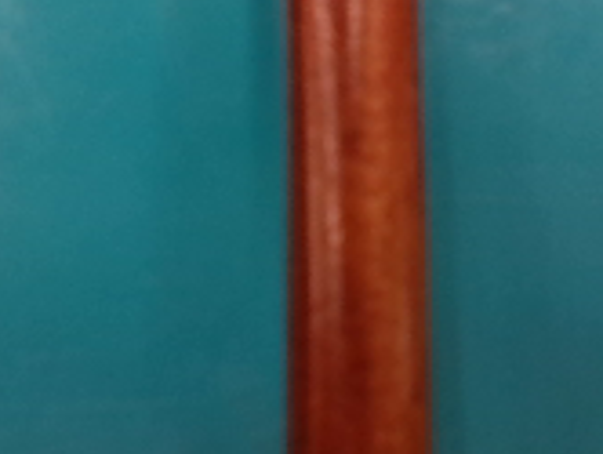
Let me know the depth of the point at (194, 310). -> 0.077 metres
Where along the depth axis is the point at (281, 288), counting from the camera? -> 0.077 metres
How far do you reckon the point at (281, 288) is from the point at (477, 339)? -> 0.014 metres
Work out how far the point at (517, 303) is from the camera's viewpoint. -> 0.078 metres
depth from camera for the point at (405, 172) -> 0.069 metres
